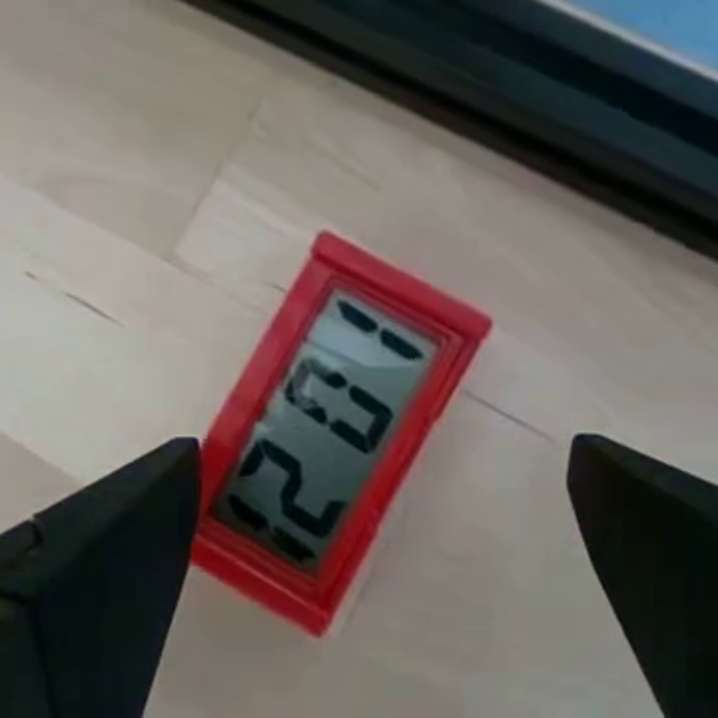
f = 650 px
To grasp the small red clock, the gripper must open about 34 mm.
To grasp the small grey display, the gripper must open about 22 mm.
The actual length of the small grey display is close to 46 mm.
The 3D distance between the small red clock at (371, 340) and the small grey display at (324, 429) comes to 18 mm.
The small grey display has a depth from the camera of 115 mm.
